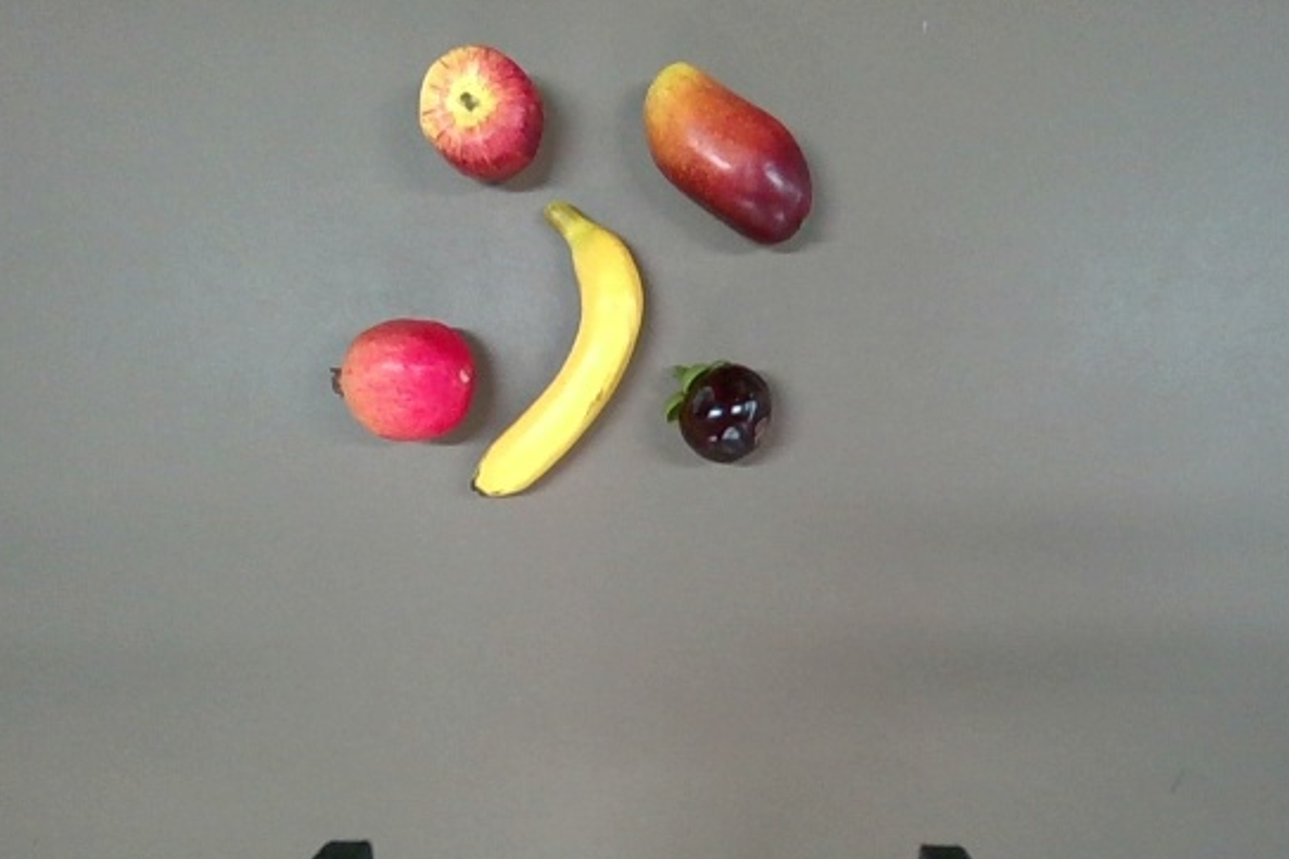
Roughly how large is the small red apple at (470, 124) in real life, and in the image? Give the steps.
Real size ≈ 6.6 cm
Edge pixels: (441, 154), (523, 72)
Size in the image = √((523 − 441)² + (154 − 72)²) = 116 px
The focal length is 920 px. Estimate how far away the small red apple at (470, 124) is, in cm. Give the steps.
Distance from the camera = focal length × real size / size in the image = 920 × 6.6 / 116 = 52.3 cm
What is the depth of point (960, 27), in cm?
56.3
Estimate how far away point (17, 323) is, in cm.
60.9
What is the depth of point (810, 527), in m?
0.617
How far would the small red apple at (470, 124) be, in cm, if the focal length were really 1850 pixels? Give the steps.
Distance from the camera = focal length × real size / size in the image = 1850 × 6.6 / 116 = 105.3 cm
